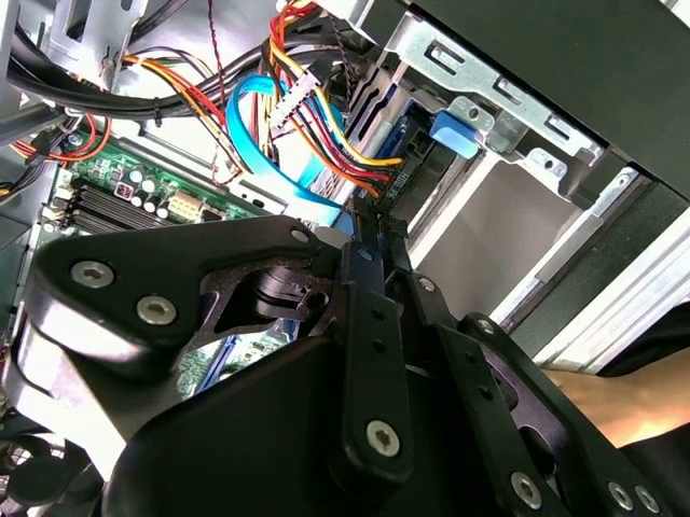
Question: How much distance separates the camera from the spot at (254, 83)? Use cm. A rough figure will do.
Answer: It's roughly 18 cm from the lens.

Question: Along the viewing direction, how far away is the spot at (604, 459)? Use cm. A rough figure will do.
Answer: That's 8 cm.

Question: how far is it the spot at (254, 83) to the spot at (486, 419)
Use cm. A rough figure will do.
Answer: Roughly 15 cm.

Question: which one closer to camera, the spot at (486, 419) or the spot at (540, 105)?
Answer: Looks like the spot at (486, 419).

Question: What is the distance between the spot at (127, 435) and the spot at (574, 425), measured point to point? Use cm. A rough figure will do.
Answer: ~9 cm

Question: Would the spot at (127, 435) be more than 2.7 cm from the camera in this shot? True or false?
Answer: true

